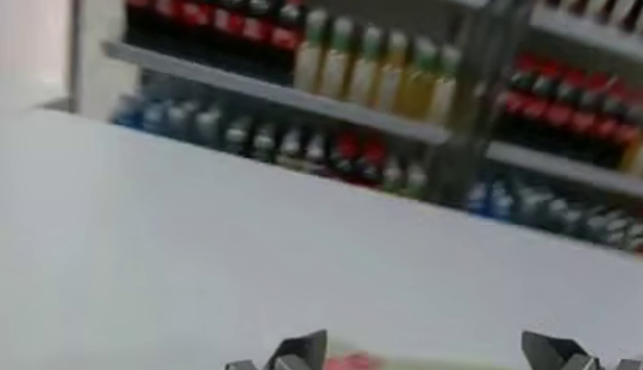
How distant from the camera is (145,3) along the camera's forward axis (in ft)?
4.466

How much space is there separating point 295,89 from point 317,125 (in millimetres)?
272

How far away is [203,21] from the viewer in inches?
53.45

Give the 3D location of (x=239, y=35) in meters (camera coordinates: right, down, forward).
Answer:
(-0.198, -0.373, 1.362)

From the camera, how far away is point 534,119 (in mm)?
1396

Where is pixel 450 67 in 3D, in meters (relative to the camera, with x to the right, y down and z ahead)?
(0.349, -0.313, 1.369)

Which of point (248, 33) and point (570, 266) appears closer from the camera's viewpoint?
point (570, 266)

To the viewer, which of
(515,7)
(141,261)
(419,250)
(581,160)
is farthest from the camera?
(581,160)

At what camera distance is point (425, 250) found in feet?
1.584

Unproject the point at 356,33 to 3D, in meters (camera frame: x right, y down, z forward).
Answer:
(0.099, -0.397, 1.387)

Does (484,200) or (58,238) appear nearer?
(58,238)

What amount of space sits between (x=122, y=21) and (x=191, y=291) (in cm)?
123.5

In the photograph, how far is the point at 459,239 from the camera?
524 millimetres

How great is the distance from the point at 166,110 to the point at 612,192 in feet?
4.668

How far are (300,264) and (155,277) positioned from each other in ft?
0.354

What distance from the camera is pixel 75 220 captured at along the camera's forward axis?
0.399 meters

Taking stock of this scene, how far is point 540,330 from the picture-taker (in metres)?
0.395

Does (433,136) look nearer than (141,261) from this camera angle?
No

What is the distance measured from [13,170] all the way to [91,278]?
164 millimetres

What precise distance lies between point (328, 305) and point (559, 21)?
1217mm

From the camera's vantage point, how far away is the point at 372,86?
54.68 inches

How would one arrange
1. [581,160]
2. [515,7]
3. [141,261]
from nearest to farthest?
[141,261], [515,7], [581,160]

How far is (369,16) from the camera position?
5.328 ft
